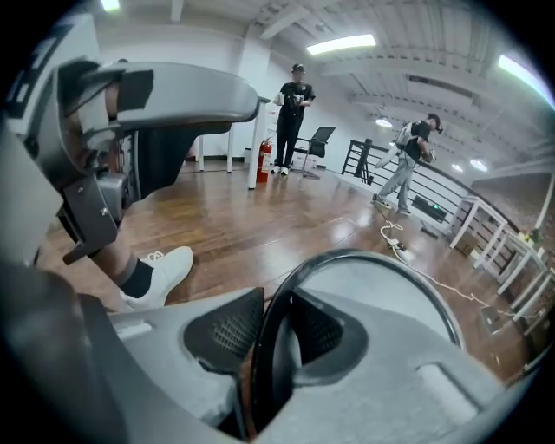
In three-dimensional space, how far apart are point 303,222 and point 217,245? 1.6 ft
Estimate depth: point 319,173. 9.9 ft
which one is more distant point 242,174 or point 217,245 Point 242,174
